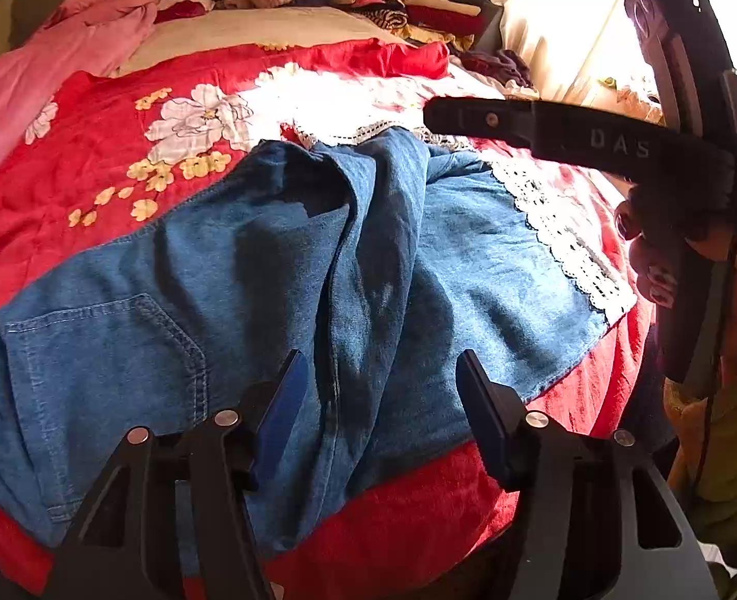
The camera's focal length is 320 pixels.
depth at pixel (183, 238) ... 6.5 inches
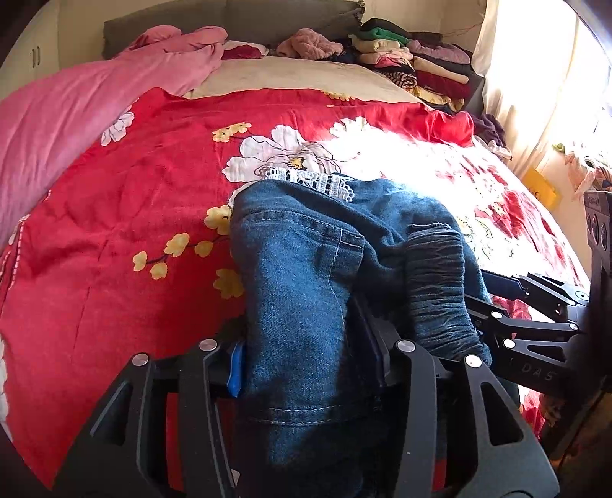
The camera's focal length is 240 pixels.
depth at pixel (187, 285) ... 5.5 inches
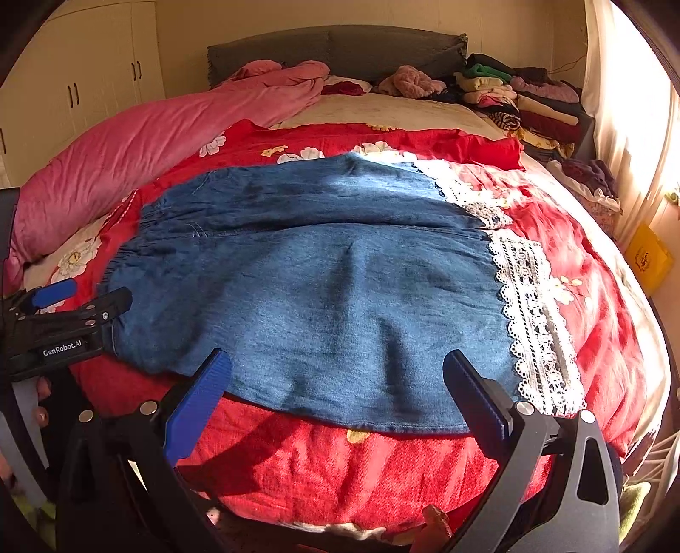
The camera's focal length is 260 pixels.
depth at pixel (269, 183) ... 13.5 inches
